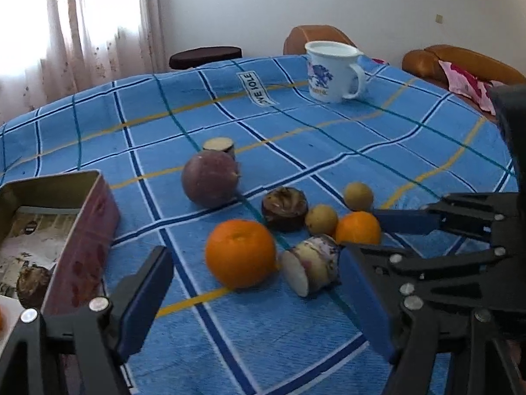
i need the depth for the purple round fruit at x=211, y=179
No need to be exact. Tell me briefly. Approximately 21 cm.
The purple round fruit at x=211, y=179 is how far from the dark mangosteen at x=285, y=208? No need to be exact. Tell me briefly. Estimated: 6 cm.
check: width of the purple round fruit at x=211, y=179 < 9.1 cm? Yes.
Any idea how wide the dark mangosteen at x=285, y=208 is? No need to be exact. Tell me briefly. About 4 cm.
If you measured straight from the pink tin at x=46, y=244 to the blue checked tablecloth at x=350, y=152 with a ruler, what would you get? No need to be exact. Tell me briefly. Somewhere around 34 cm.
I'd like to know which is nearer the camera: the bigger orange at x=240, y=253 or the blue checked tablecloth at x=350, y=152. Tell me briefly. The bigger orange, it seems.
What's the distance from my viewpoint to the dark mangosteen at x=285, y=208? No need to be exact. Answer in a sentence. It's roughly 20 cm from the lens.
